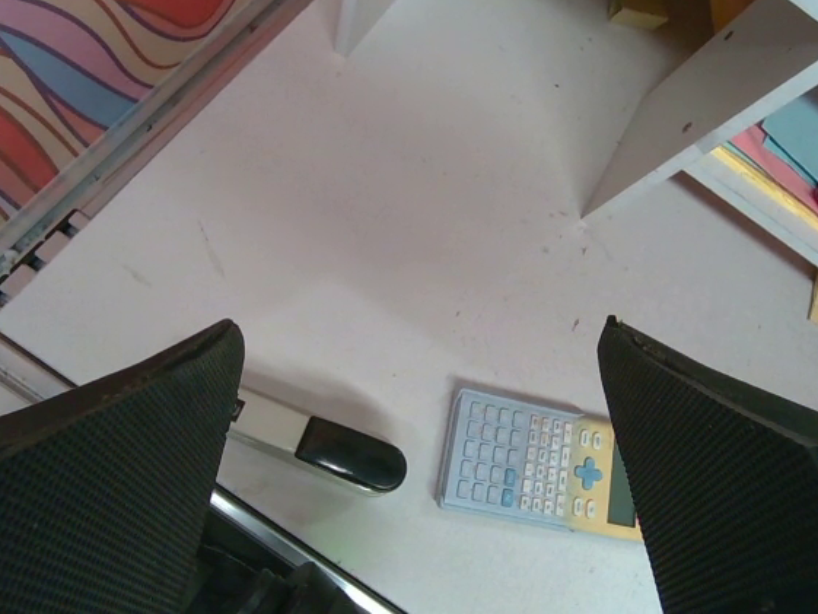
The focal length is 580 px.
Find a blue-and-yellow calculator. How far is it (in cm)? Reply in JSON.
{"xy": [541, 460], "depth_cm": 39.6}
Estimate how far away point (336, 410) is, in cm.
38.7
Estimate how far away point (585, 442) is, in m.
0.408
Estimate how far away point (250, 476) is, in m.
0.363
